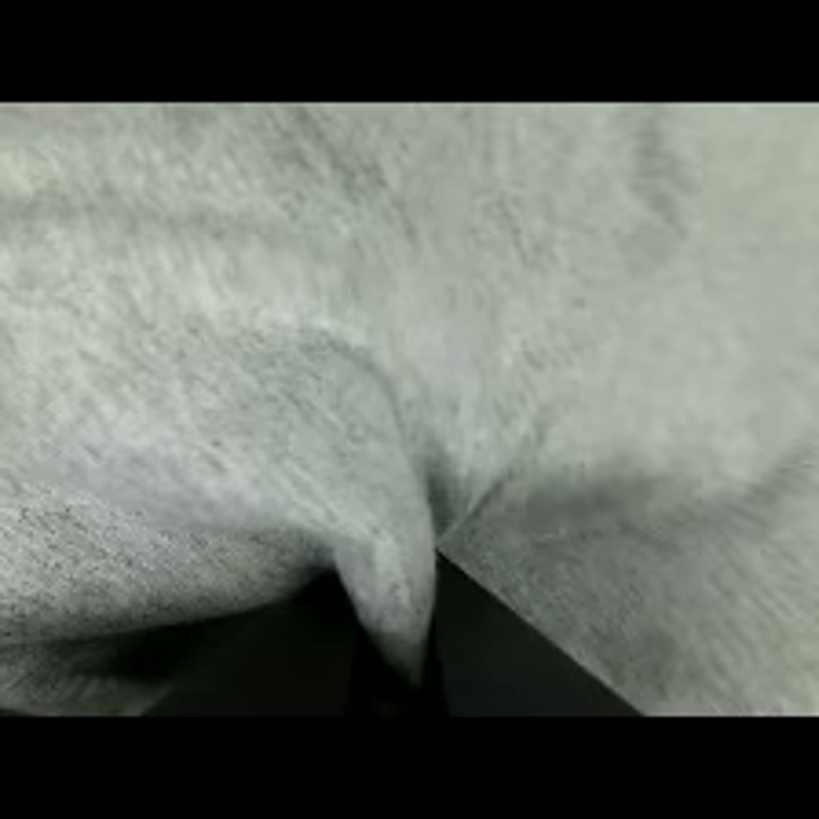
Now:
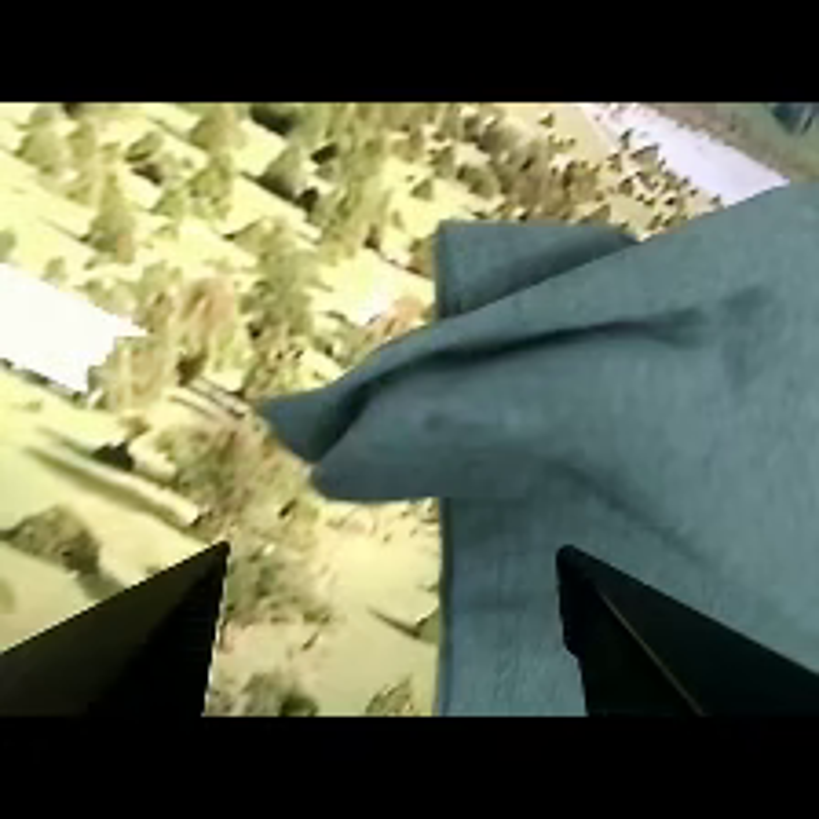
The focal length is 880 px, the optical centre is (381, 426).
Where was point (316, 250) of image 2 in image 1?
out of view
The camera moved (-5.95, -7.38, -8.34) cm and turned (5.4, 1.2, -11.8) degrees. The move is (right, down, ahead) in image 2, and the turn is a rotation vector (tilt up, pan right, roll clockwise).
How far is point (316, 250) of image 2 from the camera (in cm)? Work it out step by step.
Match in image 1: out of view, so can't triangulate
Depth ≈ 25.3 cm
